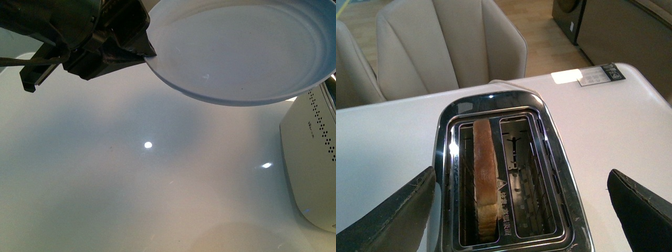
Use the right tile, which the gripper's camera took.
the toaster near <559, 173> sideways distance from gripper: Right by 5 centimeters
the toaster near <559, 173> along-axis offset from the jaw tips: 9 centimeters
